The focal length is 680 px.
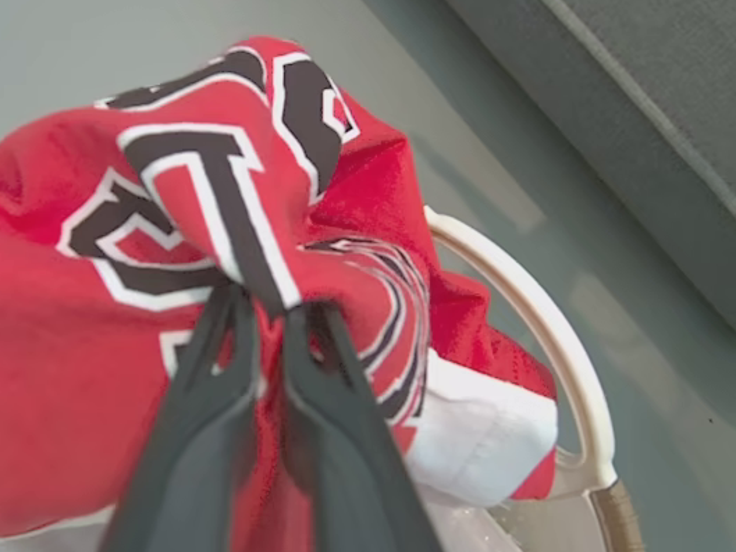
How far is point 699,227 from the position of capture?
425mm

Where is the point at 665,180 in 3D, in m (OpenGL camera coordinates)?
(0.169, 0.056, -0.419)

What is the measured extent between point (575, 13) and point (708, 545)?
0.332 m

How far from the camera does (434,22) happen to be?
51.4 cm

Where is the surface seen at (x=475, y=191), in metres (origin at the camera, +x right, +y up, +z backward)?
(0.072, 0.059, -0.477)

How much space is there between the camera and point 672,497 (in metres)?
0.459

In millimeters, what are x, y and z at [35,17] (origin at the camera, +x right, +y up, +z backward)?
(-202, 160, -382)

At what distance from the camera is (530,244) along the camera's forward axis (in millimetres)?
482

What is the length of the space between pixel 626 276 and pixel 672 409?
0.304 ft

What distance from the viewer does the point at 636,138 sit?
0.412 m

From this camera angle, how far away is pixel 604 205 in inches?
20.46

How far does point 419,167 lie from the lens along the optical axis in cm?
46.4

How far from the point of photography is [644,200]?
1.469 feet

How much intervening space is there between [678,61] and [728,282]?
14.7cm

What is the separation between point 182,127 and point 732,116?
0.333 meters

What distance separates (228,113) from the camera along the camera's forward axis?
0.113 m

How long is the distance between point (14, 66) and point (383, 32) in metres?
0.256
